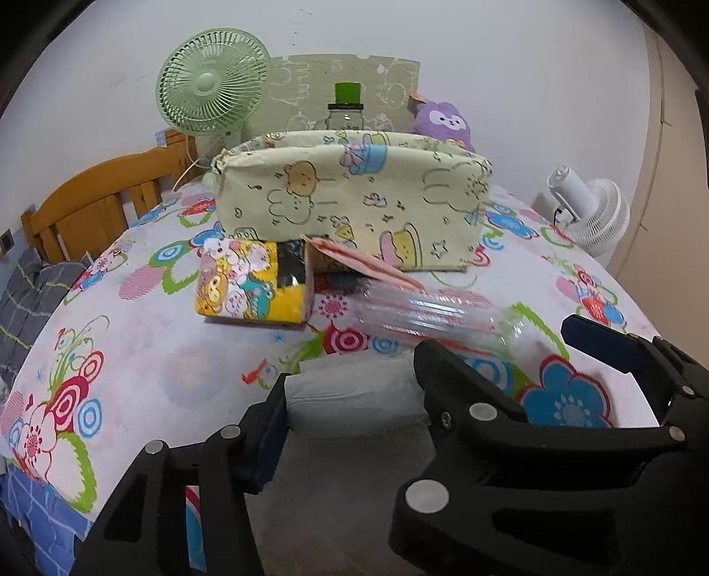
Query: What distance is the surface at <177, 221> from the camera at in metres?
Result: Relative to the camera, the surface at <177, 221> sits at a depth of 0.307 m.
Query: Could you estimate how far the surface at <370, 192> is from the camera in metres?
Result: In camera coordinates, the surface at <370, 192> has a depth of 0.166 m.
Query: Any yellow tissue pack in view?
Result: Yep
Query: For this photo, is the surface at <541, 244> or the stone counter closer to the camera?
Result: I can't tell, because I don't see any stone counter.
Query: Locate the pale green fabric box and estimate the distance from the camera (metres).
Result: <355, 200>, 0.168 m
Query: Which of the two, the surface at <170, 137> or the flowered tablecloth @ <146, 355>, is further from the camera?
Result: Of the pair the surface at <170, 137> and the flowered tablecloth @ <146, 355>, the one farther out is the surface at <170, 137>.
